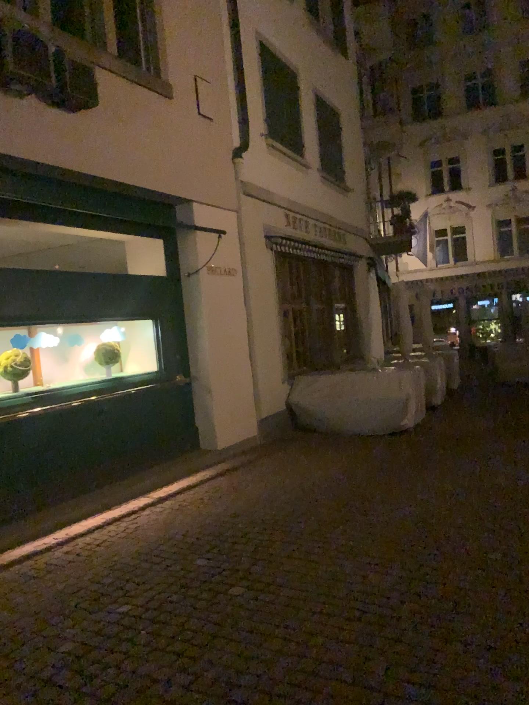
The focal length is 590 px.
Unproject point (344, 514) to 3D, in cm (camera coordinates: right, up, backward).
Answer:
(68, -143, -495)

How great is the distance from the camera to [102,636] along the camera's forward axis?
10.4 ft

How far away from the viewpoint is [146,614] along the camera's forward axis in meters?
3.37

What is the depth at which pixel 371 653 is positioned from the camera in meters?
2.86

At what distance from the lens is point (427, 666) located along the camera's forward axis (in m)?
2.73

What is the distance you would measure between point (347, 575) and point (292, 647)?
0.89m

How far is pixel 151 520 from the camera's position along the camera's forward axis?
497 cm

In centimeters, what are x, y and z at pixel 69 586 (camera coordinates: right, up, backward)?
(-125, -156, -379)

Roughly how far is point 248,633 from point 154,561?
1.24 m

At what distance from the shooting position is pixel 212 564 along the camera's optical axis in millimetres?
4023

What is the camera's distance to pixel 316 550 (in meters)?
4.18

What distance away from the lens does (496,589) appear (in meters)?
3.48

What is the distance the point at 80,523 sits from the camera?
491 centimetres

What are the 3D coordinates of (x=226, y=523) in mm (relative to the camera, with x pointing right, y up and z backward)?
(-308, -1471, -4852)
